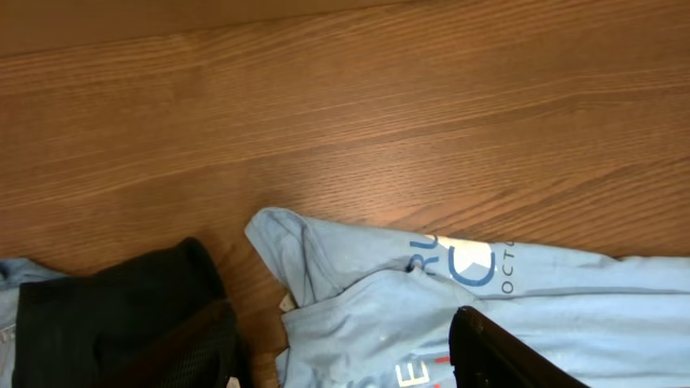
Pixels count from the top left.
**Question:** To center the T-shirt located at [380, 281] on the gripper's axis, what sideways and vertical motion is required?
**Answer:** Right by 0.037 m / down by 0.181 m.

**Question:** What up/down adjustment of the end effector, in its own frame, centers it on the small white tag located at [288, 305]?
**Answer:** Down by 0.208 m.

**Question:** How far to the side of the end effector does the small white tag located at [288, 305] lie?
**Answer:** Left by 0.064 m.

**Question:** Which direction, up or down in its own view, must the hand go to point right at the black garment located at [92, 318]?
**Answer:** Down.

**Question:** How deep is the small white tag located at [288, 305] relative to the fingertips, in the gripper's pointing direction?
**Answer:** 0.223 m.

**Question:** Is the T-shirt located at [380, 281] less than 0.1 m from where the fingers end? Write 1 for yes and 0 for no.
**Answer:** 0

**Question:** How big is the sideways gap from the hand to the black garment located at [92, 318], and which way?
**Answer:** Left by 0.192 m.

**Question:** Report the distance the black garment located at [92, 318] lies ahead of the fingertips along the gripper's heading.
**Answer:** 0.123 m.

